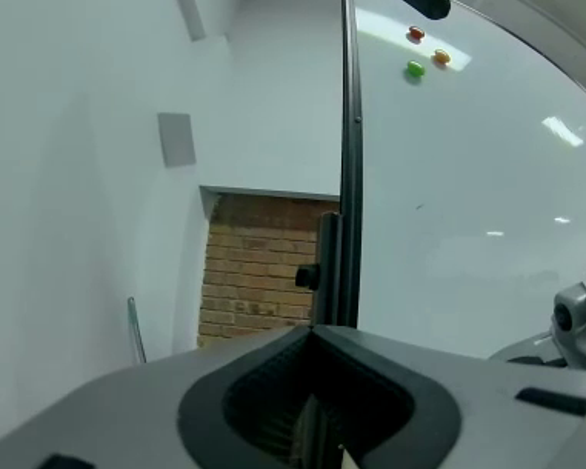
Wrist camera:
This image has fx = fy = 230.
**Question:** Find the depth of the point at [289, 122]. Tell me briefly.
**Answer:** Roughly 38.9 in.

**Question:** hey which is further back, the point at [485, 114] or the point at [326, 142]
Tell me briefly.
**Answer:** That would be the point at [326, 142].

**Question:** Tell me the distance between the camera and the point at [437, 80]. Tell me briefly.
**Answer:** 9.9 in.

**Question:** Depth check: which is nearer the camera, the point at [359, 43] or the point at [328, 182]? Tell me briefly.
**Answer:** That's the point at [359, 43].

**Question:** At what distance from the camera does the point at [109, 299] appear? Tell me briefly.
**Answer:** I'd estimate 24.7 in.

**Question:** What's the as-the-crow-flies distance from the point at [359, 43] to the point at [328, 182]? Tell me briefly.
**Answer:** Around 27.9 in, point to point.

